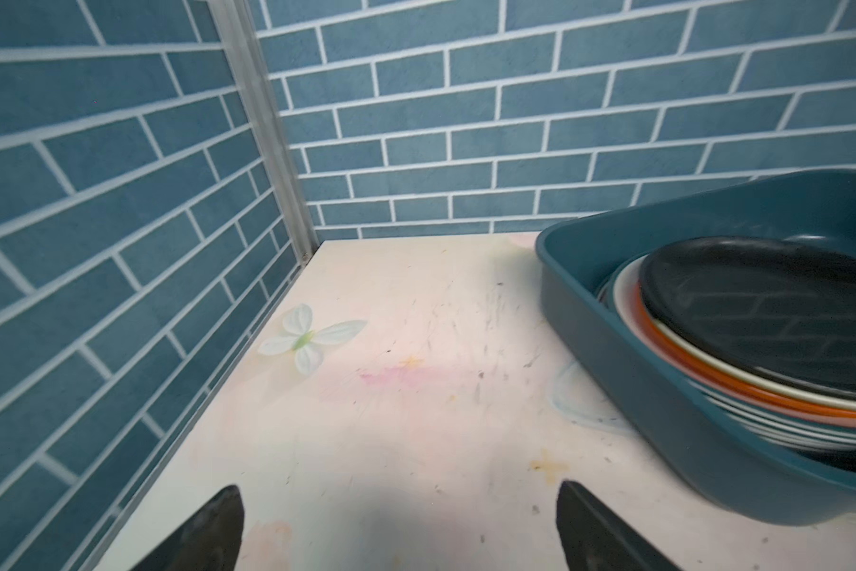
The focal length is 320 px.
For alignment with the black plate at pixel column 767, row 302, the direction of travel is right.
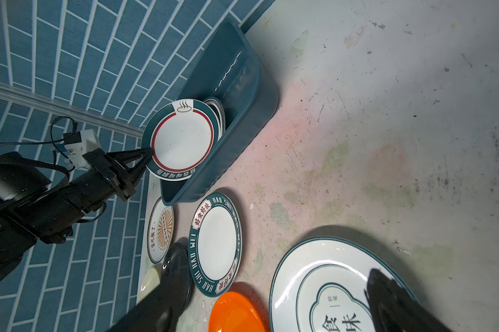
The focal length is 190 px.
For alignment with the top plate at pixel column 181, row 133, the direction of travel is left.
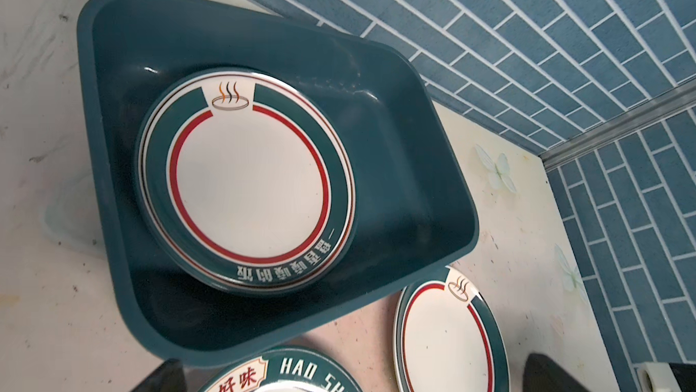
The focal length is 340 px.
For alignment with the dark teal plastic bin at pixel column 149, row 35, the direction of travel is left.
